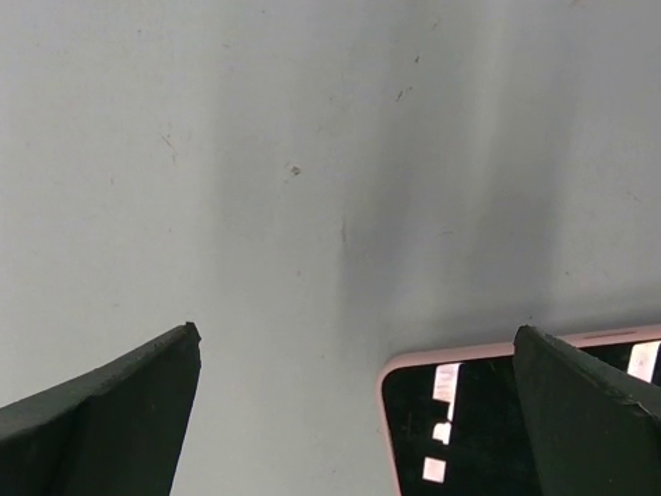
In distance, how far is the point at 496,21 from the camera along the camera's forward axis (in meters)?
0.222

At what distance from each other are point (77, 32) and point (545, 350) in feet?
0.930

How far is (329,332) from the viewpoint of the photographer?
0.254m

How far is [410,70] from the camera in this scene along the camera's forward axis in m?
0.235

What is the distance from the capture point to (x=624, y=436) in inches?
3.24

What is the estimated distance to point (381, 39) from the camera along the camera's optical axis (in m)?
0.238

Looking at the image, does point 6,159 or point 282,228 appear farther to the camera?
point 6,159

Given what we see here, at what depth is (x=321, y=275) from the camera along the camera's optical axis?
254 millimetres

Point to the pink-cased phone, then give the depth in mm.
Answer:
(493,427), 223 mm

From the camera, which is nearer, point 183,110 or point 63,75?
point 183,110

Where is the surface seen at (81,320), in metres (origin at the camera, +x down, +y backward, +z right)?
(0.040, -0.305, -0.138)

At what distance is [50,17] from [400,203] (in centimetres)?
21.3

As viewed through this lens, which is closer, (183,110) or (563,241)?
(563,241)

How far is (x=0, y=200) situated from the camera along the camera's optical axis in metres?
0.319

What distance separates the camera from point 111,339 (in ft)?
0.980

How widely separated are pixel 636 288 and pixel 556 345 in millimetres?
114

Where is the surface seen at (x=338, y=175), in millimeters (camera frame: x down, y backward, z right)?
(-32, -248, 4)

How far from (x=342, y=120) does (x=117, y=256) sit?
0.464 ft
